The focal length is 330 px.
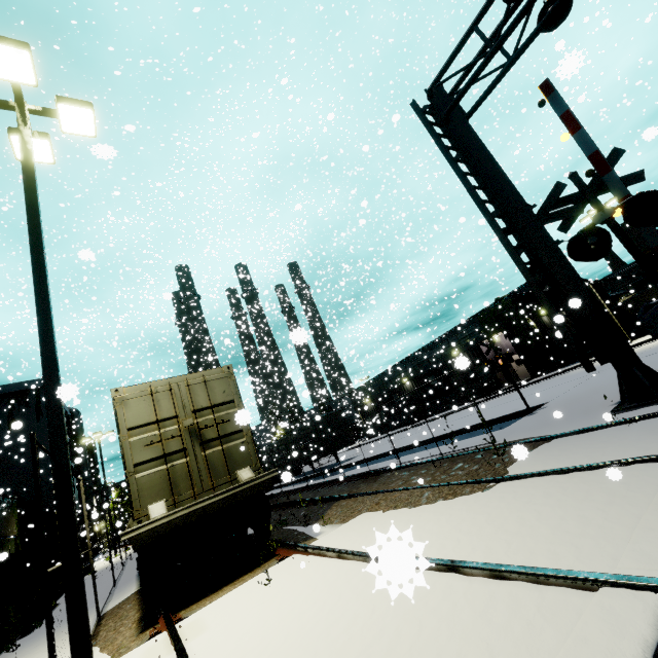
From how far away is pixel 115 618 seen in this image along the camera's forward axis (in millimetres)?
6867

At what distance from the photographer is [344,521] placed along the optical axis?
6855mm

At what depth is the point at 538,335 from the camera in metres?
30.5

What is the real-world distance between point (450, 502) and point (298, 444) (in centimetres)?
2353

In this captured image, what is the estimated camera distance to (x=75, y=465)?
1681 inches

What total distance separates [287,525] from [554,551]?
8162mm

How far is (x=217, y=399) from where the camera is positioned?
301 inches

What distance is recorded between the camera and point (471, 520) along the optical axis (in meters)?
4.03

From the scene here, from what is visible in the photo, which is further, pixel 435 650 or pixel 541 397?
pixel 541 397

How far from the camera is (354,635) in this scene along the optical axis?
272 cm

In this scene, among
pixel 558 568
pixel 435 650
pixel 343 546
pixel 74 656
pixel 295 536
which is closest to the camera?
pixel 435 650

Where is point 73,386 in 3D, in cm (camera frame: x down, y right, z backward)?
(51, -229, -295)

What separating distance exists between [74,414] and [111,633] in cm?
4142

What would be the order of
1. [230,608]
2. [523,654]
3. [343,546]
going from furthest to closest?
[343,546] → [230,608] → [523,654]

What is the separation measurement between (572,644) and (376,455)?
60.5 feet

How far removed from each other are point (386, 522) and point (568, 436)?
3755mm

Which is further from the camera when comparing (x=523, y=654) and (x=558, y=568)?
(x=558, y=568)

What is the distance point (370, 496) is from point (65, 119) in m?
10.7

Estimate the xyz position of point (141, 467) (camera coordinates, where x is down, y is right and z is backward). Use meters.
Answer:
(2.71, -3.68, -6.45)

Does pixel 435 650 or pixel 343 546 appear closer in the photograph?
pixel 435 650

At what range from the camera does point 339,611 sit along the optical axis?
319cm

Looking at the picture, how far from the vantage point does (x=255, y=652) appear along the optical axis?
3094mm

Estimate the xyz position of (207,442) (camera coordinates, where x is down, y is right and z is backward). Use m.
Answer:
(2.47, -2.65, -7.16)
